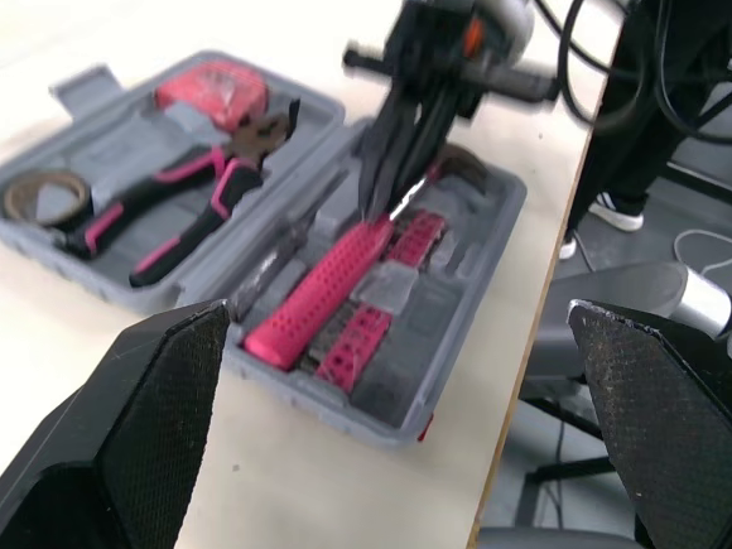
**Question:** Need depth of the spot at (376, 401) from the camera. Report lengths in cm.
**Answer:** 21.8 cm

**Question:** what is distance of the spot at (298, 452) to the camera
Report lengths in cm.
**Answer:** 20.3 cm

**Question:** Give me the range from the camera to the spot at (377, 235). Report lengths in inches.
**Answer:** 10.1 in

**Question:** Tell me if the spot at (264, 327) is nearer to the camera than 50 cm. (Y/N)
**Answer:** Y

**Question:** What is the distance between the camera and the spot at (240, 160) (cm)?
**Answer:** 28.3 cm

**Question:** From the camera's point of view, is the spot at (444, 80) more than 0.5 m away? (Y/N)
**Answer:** N

